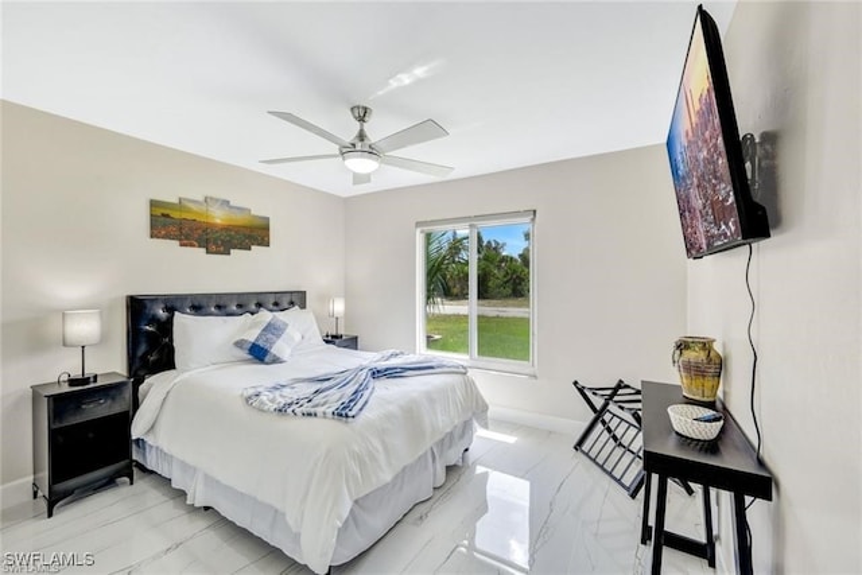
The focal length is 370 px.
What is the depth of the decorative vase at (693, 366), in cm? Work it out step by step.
Edge pixels: (697, 336), (697, 402)
Actual size ~ 29.6 cm
Size in the image = 402 - 336 = 66 px
Depth = focal length * actual size / size in the image = 370 * 29.6 / 66 = 165.9 cm
